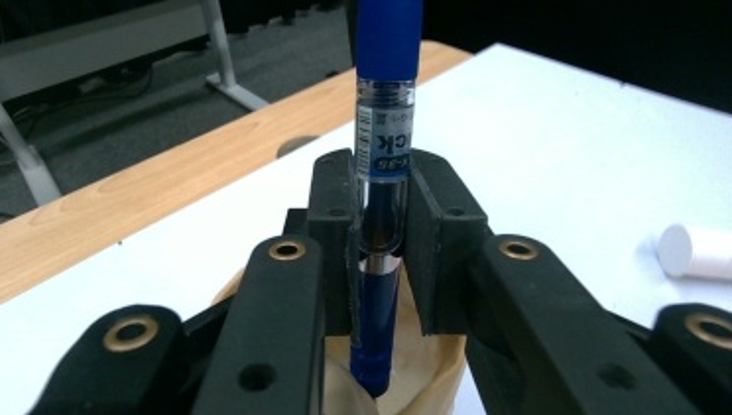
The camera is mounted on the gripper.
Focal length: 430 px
Is the blue pen @ 384,126 or is the surface at 69,321 the farther one from the camera?
the surface at 69,321

Is the surface at 605,187 or is the white cylinder @ 711,256 the farther one from the camera?
the surface at 605,187

Is the surface at 681,164 or is the surface at 237,398 the farther one from the camera?
the surface at 681,164

